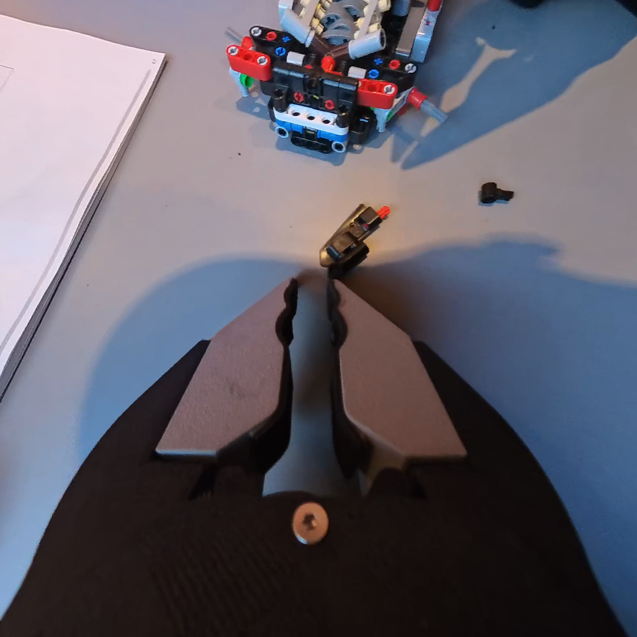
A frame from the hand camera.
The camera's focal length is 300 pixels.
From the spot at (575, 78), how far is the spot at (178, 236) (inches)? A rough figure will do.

10in

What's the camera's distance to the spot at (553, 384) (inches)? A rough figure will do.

6in

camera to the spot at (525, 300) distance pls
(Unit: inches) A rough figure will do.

6in

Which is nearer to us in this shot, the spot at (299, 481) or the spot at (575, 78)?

The spot at (299, 481)

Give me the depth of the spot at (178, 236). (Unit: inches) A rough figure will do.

6in

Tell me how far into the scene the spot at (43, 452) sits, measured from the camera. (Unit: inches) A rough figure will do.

6in

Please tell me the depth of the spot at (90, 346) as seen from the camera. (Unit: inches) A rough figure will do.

6in

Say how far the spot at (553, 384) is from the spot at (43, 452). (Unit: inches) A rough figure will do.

10in

